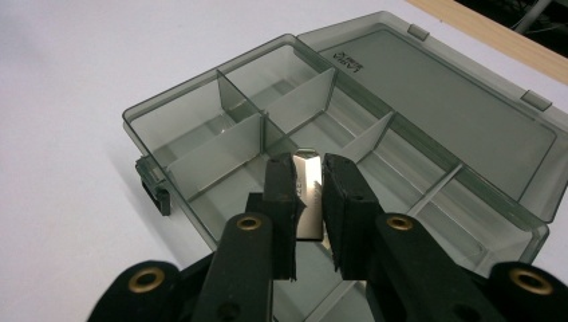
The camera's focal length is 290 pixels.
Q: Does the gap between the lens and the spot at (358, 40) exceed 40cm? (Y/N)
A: N.
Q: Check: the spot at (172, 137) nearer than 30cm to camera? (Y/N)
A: Y.
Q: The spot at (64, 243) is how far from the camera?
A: 16.2cm.
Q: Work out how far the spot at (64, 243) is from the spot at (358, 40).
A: 27.6cm.
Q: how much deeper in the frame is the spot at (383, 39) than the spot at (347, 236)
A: 20.4cm.
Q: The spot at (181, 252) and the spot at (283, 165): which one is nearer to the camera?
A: The spot at (283, 165).
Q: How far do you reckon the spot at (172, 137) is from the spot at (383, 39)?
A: 21.5cm.
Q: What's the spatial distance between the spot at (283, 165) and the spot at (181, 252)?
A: 10.3cm.
